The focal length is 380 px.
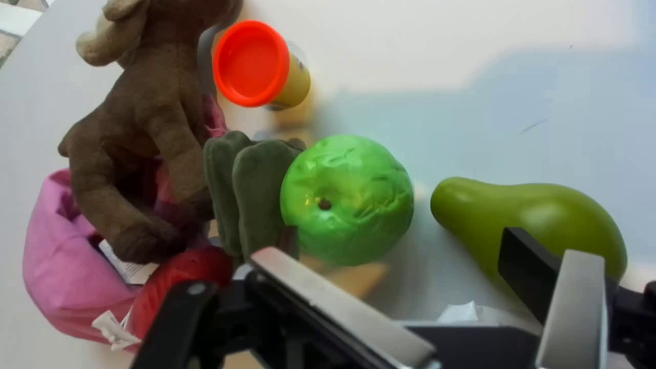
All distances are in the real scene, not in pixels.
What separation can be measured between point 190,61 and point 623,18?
0.893 feet

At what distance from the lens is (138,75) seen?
252 millimetres

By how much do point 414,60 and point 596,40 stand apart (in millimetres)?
102

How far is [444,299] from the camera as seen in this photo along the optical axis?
248 mm

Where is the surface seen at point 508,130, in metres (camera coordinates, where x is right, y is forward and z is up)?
(0.110, 0.232, 0.035)

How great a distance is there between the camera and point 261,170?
21.9cm

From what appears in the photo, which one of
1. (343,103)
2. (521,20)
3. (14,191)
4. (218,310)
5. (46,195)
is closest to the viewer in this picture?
(218,310)

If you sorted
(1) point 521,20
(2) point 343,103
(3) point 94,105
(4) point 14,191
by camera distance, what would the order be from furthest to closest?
(4) point 14,191, (3) point 94,105, (2) point 343,103, (1) point 521,20

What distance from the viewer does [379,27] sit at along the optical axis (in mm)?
258

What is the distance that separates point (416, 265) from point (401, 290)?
0.02 metres

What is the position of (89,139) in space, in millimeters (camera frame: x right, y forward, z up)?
(-163, 256, 32)

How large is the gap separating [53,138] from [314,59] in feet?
0.93

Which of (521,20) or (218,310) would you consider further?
(521,20)

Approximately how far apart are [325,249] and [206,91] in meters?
0.18

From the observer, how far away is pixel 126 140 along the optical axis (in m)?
0.26

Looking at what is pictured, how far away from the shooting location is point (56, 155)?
14.67 inches

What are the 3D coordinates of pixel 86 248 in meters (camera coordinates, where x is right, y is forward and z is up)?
(-0.181, 0.280, -0.046)

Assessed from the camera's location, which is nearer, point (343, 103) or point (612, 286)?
point (612, 286)

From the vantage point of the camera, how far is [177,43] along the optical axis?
264 mm

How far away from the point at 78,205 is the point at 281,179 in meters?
0.14

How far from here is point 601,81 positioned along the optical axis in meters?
0.21

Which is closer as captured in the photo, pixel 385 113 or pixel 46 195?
pixel 385 113

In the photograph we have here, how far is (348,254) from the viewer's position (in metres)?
0.21
